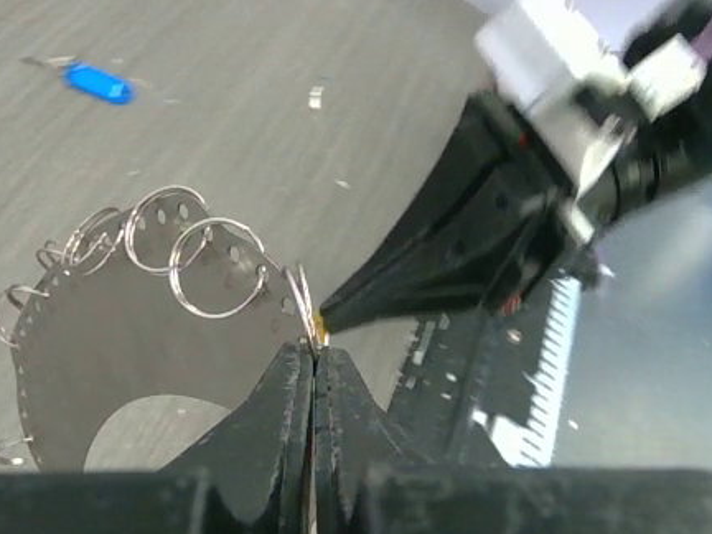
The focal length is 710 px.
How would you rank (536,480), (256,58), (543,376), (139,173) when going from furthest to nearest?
(256,58), (543,376), (139,173), (536,480)

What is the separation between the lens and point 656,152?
0.324m

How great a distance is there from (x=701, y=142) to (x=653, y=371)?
0.362 meters

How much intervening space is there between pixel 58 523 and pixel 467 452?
0.477 meters

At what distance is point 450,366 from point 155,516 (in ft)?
1.634

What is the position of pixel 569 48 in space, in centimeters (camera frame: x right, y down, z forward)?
(7.0, -7.2, 23.9)

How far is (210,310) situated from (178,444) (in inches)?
9.77

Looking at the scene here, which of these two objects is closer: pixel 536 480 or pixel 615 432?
pixel 536 480

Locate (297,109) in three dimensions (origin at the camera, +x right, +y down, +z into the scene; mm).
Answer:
(-49, -130, 588)

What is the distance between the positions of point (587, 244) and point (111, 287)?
19.1 cm

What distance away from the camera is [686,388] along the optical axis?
0.627 m

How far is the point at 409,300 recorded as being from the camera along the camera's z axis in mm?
346

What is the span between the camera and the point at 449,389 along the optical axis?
0.509 meters

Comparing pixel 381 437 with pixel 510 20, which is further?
pixel 510 20

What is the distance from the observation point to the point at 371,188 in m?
0.581

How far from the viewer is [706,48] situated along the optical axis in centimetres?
27.1

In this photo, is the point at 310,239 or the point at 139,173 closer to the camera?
the point at 139,173

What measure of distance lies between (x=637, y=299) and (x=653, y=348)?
0.049 meters

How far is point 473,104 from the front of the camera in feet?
0.988

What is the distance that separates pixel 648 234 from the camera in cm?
72.4

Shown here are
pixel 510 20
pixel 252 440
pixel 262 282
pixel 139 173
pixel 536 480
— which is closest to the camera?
pixel 536 480

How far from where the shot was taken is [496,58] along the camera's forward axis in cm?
25.7

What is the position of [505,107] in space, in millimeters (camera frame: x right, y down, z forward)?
(61, -65, 297)
